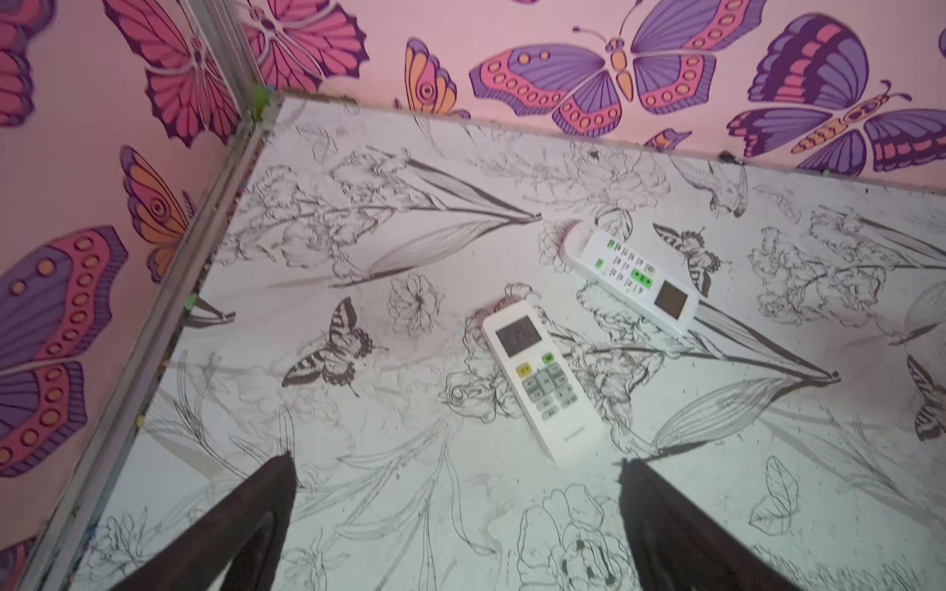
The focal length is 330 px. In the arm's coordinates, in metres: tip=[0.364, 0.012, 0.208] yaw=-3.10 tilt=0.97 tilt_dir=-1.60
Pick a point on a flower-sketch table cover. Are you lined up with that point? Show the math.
Flower-sketch table cover: at (399, 222)
Where the gripper would land if lowered vertically: (426, 483)
Error right in the picture ≈ -0.037 m
Error up in the picture ≈ 0.238 m
Picture right, in the arm's axes = (cos(yaw), sin(yaw)) = (cos(-3.10), sin(-3.10)) = (-0.999, -0.042)
Picture up, in the arm's axes = (-sin(yaw), cos(yaw)) = (0.042, -0.999)
Move = error right × picture right + error up × picture up = -0.037 × (-0.999, -0.042) + 0.238 × (0.042, -0.999) = (0.047, -0.236) m
Target = tip + move = (0.364, 0.012) + (0.047, -0.236) = (0.411, -0.224) m
Distance to move = √(0.047² + (-0.236)²) = 0.241 m
Lined up (within 0.02 m)? 0.241 ≥ 0.02, so no
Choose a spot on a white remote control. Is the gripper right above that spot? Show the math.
White remote control: at (557, 405)
Where the gripper would land if lowered vertically: (426, 483)
Error right in the picture ≈ 0.110 m
Error up in the picture ≈ 0.053 m
Picture right, in the arm's axes = (cos(yaw), sin(yaw)) = (cos(-3.10), sin(-3.10)) = (-0.999, -0.042)
Picture up, in the arm's axes = (-sin(yaw), cos(yaw)) = (0.042, -0.999)
Move = error right × picture right + error up × picture up = 0.110 × (-0.999, -0.042) + 0.053 × (0.042, -0.999) = (-0.108, -0.058) m
Target = tip + move = (0.364, 0.012) + (-0.108, -0.058) = (0.256, -0.046) m
Distance to move = √((-0.108)² + (-0.058)²) = 0.123 m
Lined up (within 0.02 m)? 0.123 ≥ 0.02, so no
